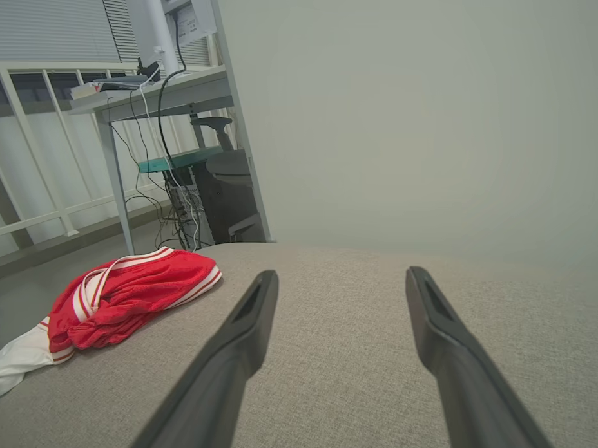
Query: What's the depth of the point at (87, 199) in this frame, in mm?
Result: 2459 millimetres.
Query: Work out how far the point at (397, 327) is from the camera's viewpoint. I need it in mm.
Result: 311 millimetres.
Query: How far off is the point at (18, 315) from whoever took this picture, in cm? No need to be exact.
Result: 149 centimetres.
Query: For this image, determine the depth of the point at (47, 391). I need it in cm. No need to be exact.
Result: 35 centimetres.
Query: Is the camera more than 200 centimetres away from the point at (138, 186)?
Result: Yep.
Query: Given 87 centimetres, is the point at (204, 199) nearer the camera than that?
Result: Nope.
